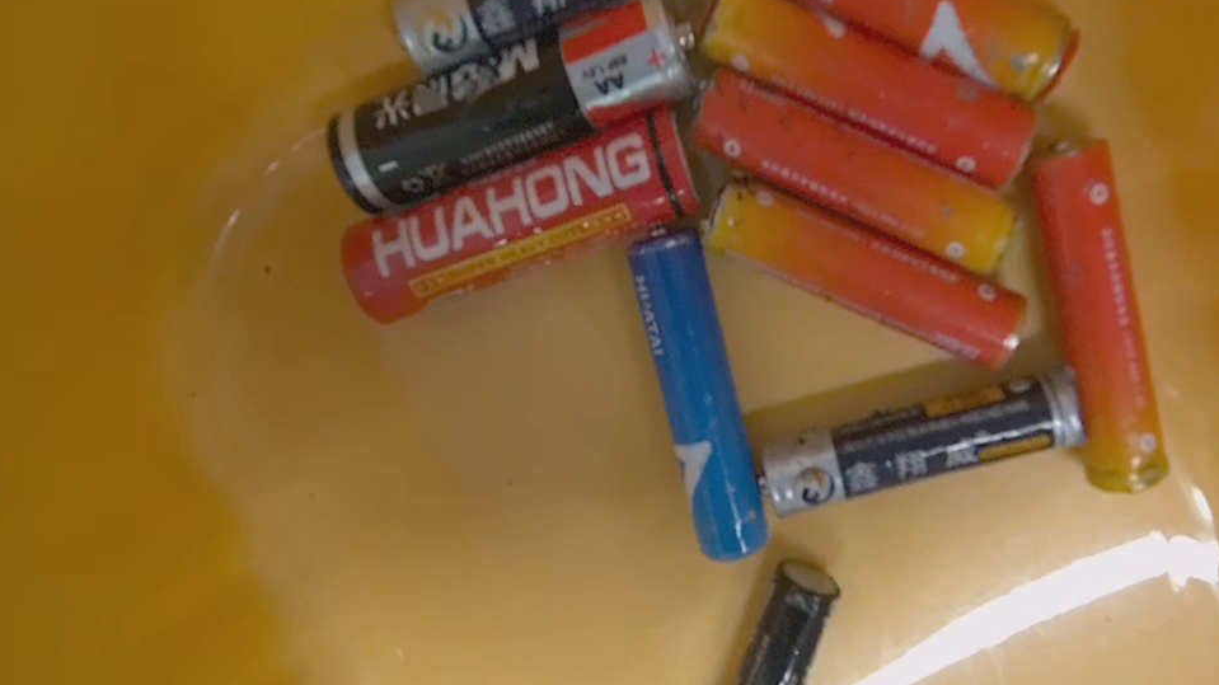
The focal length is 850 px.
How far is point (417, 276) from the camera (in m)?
0.114
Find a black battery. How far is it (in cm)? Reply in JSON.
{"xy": [792, 620], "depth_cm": 12.1}
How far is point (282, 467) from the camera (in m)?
0.127
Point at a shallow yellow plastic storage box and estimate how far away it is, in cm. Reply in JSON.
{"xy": [106, 589], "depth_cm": 11.0}
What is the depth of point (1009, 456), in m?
0.115
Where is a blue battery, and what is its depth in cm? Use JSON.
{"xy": [665, 261], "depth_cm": 11.2}
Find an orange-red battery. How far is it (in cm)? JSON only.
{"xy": [1072, 170], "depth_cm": 10.6}
